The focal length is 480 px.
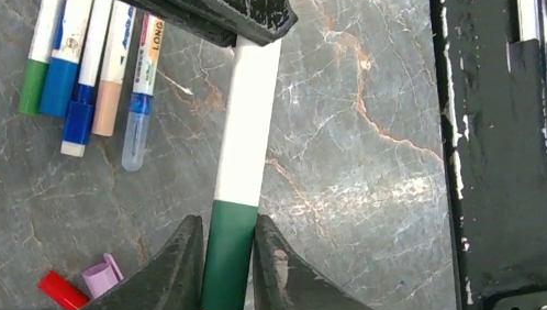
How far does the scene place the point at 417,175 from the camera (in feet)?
0.982

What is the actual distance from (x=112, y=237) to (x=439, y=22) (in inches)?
9.20

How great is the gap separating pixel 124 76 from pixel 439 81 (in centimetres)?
18.8

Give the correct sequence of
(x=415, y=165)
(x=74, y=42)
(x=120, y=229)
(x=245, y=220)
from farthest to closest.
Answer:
(x=415, y=165)
(x=120, y=229)
(x=74, y=42)
(x=245, y=220)

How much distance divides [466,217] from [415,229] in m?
0.033

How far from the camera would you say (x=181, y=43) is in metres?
0.271

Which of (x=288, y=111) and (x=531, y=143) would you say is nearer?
(x=288, y=111)

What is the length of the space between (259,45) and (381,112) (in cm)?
17.4

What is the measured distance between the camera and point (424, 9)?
292mm

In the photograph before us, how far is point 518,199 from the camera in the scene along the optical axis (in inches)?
12.11

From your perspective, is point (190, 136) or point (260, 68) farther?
point (190, 136)

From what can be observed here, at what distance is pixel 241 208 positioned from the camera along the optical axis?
0.128m

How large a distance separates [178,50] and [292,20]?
14.8 cm

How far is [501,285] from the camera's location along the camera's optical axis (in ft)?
1.021

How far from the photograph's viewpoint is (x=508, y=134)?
0.304 metres

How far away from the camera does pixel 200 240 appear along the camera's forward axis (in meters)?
0.126

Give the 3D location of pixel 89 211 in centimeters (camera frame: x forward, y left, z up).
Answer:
(27.0, 10.8, -3.3)

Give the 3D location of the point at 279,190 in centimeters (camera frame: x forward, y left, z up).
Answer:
(28.7, -0.3, -2.2)

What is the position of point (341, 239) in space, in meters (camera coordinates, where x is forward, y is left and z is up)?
(0.295, -0.041, -0.052)

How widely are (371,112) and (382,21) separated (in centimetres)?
5.4

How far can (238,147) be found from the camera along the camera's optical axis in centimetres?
13.0

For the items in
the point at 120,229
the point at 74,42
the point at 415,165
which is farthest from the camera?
the point at 415,165

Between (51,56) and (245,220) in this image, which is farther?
(51,56)
